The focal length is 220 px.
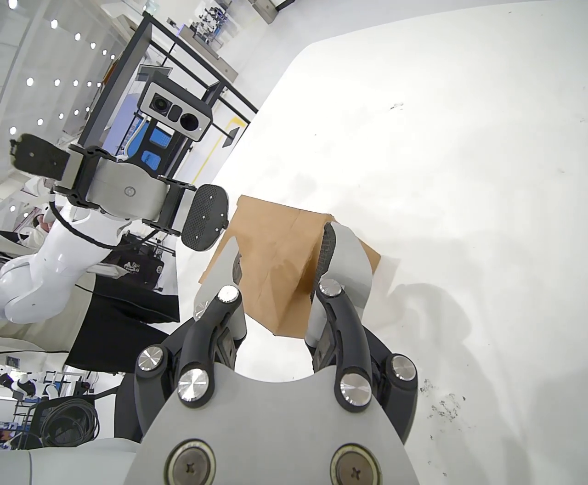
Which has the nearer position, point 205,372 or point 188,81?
point 205,372

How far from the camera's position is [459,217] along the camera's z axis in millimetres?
149

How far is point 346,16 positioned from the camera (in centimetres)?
171.7

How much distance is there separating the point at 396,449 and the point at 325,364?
0.100 feet

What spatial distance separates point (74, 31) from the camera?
128.17 inches

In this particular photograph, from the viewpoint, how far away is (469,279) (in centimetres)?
13.2

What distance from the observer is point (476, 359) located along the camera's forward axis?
11.6 cm

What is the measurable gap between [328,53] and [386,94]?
22.2 cm

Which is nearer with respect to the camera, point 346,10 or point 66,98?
point 346,10

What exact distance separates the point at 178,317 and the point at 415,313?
1004 mm

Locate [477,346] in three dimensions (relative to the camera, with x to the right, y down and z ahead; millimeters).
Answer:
(111, 63, 118)

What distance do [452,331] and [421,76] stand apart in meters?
0.24

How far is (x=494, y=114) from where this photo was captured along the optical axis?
0.15 metres

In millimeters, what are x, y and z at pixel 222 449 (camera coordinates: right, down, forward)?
(-13, 47, 46)

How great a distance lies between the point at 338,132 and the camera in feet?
0.92

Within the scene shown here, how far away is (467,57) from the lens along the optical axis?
183 millimetres

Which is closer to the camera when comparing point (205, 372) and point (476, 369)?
point (205, 372)

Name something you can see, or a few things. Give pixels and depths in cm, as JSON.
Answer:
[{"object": "raised cardboard", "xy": [271, 267], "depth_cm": 14.0}]
